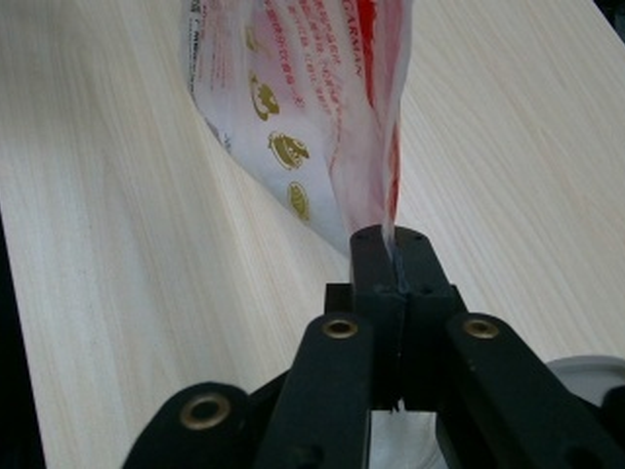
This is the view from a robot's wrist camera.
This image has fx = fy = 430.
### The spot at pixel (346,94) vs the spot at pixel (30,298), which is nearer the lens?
The spot at pixel (346,94).

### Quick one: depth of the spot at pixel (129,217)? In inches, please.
11.8in.

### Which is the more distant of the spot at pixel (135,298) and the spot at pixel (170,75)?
The spot at pixel (170,75).

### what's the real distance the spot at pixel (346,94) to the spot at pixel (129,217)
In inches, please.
9.1in.

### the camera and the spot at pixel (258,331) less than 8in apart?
No.

